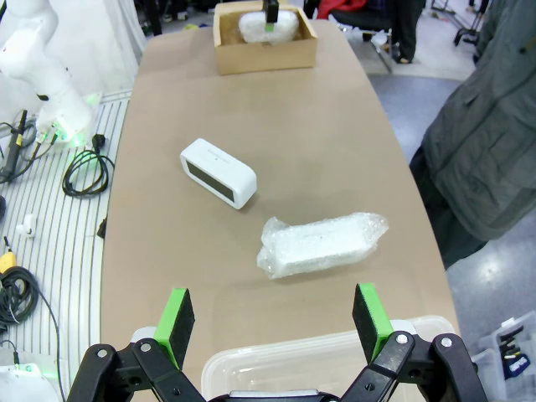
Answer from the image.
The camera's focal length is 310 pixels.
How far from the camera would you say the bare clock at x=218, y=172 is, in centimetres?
48 cm.
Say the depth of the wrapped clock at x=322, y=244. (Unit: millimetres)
418 mm.
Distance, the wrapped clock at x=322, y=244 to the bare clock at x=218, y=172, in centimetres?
20 cm.
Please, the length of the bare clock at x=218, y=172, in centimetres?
14 cm.
